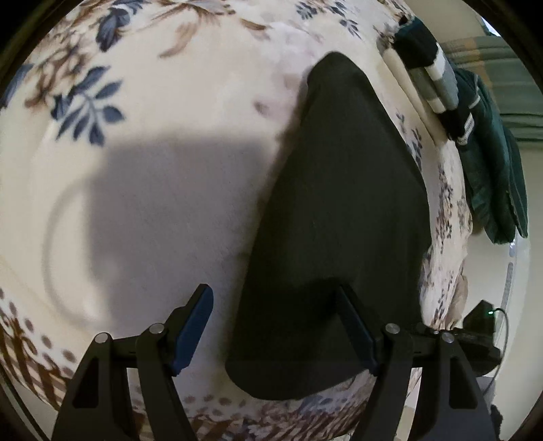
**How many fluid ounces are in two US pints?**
32 US fluid ounces

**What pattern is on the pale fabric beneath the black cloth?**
Flowers and leaves

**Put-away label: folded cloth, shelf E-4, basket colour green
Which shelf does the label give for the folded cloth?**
The label gives shelf E-4 for the folded cloth.

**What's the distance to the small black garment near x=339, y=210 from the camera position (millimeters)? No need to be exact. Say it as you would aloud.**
one hundred thirty-nine millimetres

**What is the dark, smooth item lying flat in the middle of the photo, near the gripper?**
A piece of black cloth

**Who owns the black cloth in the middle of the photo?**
The photo can't tell me who owns the black cloth.

